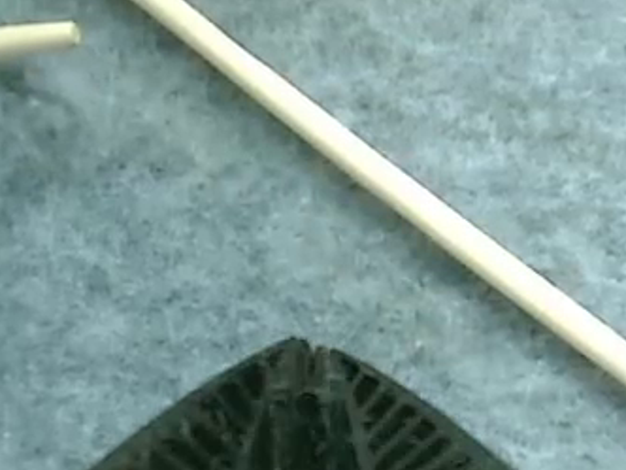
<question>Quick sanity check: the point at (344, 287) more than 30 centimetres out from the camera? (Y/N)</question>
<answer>N</answer>
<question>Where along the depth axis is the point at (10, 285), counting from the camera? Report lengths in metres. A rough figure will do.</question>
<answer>0.15 metres</answer>
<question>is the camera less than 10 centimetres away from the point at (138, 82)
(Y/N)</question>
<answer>N</answer>
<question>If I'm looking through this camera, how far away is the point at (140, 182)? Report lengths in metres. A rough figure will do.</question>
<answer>0.15 metres</answer>
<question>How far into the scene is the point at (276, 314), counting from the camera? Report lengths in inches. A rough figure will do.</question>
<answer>6 inches</answer>
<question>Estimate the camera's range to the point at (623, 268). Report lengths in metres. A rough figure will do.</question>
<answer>0.14 metres</answer>
